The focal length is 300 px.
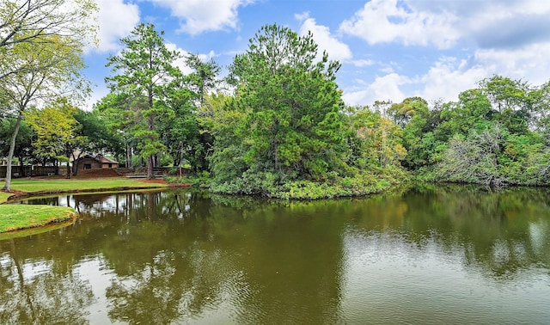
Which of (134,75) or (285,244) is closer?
(285,244)

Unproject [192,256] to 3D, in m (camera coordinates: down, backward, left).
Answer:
(2.51, -8.08, 2.21)

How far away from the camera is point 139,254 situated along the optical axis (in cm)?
826

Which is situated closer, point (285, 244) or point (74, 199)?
point (285, 244)

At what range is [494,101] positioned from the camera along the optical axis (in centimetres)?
3195

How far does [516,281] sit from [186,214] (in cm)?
1237

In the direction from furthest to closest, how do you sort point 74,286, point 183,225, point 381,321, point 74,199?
point 74,199 → point 183,225 → point 74,286 → point 381,321

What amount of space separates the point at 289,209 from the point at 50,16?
1419 centimetres

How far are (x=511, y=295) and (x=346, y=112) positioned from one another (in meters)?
25.0

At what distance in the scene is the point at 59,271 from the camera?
7.05 metres

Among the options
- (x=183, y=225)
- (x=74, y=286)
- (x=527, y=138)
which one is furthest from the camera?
(x=527, y=138)

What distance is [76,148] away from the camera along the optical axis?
37031 millimetres

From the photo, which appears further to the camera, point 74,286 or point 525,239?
point 525,239

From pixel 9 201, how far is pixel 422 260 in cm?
2129

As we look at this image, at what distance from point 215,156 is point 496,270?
2309 centimetres

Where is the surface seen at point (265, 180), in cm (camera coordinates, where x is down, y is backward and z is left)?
(125, -2147, 64)

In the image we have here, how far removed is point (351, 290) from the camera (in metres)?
6.01

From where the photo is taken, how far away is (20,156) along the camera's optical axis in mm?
34000

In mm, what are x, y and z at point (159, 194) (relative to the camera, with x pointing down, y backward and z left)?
(2430, -22859, 8715)

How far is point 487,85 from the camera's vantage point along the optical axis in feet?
104

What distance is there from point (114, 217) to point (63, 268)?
6713 millimetres

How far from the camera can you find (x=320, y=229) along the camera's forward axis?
11008 mm

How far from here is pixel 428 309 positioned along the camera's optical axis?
5180 millimetres
